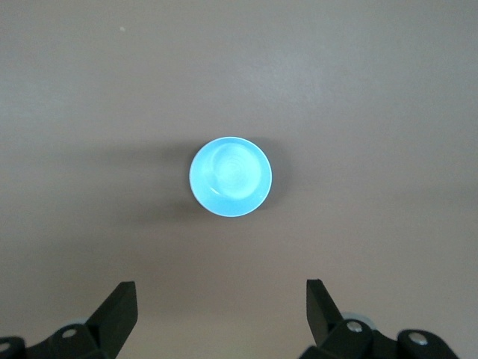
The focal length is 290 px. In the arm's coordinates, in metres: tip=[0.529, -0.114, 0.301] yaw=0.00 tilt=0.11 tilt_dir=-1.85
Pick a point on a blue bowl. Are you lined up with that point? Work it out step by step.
Blue bowl: at (230, 176)
Where the gripper would land: (237, 175)
Offset right in the picture ≈ -0.013 m
Offset up in the picture ≈ -0.002 m
Picture right, in the arm's axes = (cos(yaw), sin(yaw)) = (cos(0.00), sin(0.00)) = (1.000, 0.000)
Picture up, in the arm's axes = (-sin(yaw), cos(yaw)) = (0.000, 1.000)
Move = offset right × picture right + offset up × picture up = -0.013 × (1.000, 0.000) + (-0.002) × (0.000, 1.000) = (-0.013, -0.002) m
New position = tip + move = (0.529, -0.114) + (-0.013, -0.002) = (0.516, -0.116) m
Distance to move = √((-0.013)² + (-0.002)²) = 0.013 m
Lined up (within 0.02 m)? 0.013 < 0.02, so yes
